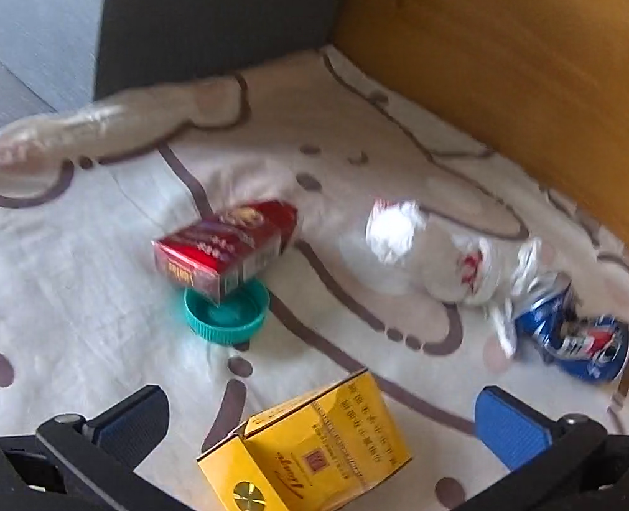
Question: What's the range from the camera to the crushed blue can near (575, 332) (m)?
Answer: around 0.306m

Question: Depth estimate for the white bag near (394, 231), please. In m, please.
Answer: around 0.289m

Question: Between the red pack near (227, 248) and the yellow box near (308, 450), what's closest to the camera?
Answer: the yellow box

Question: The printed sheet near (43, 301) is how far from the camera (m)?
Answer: around 0.233m

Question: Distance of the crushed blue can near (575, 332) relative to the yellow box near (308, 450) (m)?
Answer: around 0.230m

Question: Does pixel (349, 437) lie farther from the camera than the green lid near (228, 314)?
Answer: no

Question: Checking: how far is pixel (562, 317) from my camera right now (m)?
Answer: around 0.311m

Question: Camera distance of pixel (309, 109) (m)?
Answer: around 0.499m

